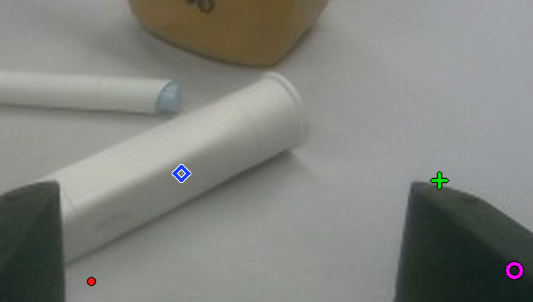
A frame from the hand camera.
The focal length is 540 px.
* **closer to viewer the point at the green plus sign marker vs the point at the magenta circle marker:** point at the magenta circle marker
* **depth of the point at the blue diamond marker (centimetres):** 15.5
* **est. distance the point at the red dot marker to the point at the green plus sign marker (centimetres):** 11.5
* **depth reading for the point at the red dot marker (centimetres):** 14.8
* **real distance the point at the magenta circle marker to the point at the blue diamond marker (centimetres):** 9.8
